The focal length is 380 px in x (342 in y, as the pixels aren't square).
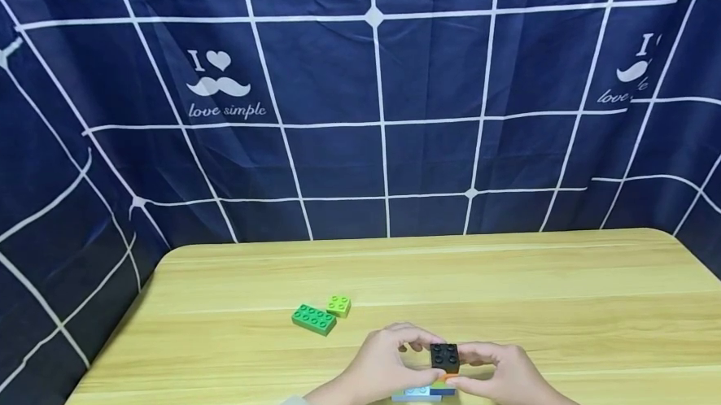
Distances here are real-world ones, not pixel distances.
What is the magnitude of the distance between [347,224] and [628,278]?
52.6cm

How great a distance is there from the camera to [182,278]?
27.34 inches

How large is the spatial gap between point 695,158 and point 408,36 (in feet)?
1.81

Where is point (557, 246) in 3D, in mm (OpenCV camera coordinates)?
(390, 95, 714)

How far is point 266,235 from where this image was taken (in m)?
0.75

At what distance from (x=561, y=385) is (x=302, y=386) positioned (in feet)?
1.13

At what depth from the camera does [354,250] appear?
724mm

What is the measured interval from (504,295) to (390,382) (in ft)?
1.03

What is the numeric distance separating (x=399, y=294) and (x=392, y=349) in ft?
0.73

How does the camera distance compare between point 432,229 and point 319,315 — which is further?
point 432,229

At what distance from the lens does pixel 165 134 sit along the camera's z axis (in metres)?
0.64

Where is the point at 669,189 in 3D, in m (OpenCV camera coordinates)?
(0.577, -0.027, 0.667)

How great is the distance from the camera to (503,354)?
41.0cm

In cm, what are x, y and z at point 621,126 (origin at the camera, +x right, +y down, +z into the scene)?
(43.3, -14.0, 60.8)

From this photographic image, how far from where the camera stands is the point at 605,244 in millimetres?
712

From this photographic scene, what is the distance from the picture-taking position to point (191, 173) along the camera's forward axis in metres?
0.67

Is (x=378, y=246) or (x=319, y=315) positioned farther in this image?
(x=378, y=246)

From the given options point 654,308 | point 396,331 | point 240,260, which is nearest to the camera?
point 396,331

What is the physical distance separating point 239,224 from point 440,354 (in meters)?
0.49

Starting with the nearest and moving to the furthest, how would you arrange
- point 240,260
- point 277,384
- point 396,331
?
point 396,331, point 277,384, point 240,260

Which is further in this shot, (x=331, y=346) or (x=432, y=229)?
(x=432, y=229)

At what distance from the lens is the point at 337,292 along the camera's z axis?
633 millimetres

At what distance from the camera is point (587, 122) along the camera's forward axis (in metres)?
0.59
